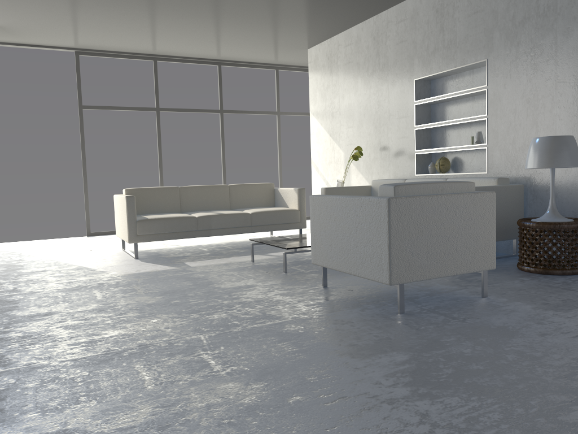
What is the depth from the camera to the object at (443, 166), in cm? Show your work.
Edge pixels: (443, 156), (443, 173)
True size parallel to the image plane ~ 17.2 cm
Size in pixels = 173 - 156 = 17 px
Focal length ~ 500 px
Distance from the camera = focal length * true size / size in pixels = 500 * 17.2 / 17 = 505.9 cm
